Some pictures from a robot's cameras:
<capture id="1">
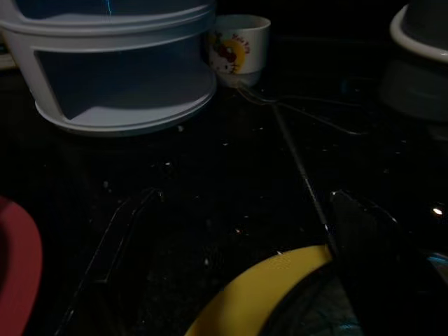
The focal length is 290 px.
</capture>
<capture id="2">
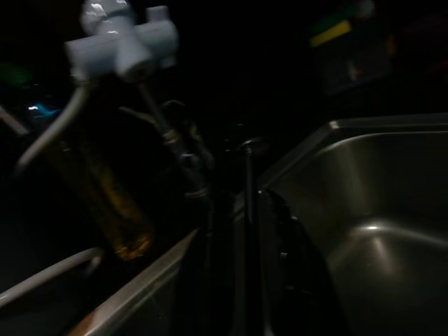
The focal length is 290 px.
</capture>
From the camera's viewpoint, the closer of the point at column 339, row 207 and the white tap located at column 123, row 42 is the white tap located at column 123, row 42.
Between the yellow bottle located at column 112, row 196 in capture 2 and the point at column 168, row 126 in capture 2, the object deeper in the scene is the point at column 168, row 126 in capture 2.
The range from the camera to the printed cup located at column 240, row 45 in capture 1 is 35.8 cm.
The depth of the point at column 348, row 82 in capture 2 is 56.2 cm.
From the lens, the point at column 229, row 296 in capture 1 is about 16.2 cm away.
